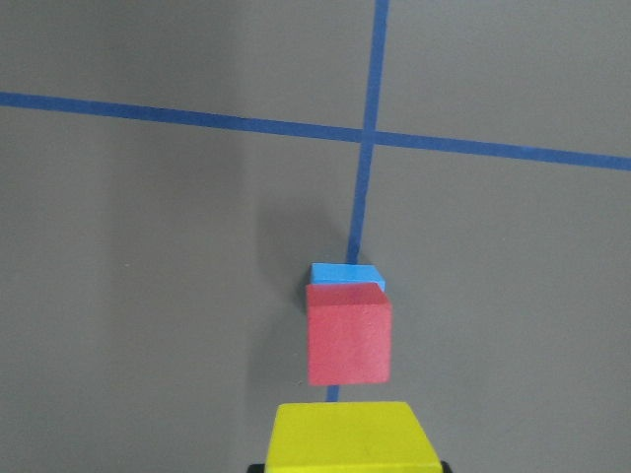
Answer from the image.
(1) Seen from the camera, which is farther off, point (380, 46) or point (595, 350)?
Options: point (595, 350) | point (380, 46)
Solution: point (595, 350)
(2) Say how far point (455, 220) is from point (500, 366).
Options: 8.7 inches | 5.3 inches | 3.2 inches
Solution: 5.3 inches
(3) the depth at point (455, 220)?
Options: 14.4 inches | 27.5 inches
Solution: 14.4 inches
(4) the depth at point (478, 183)?
Options: 14.2 inches | 29.7 inches | 62.2 inches | 130.1 inches
Solution: 14.2 inches
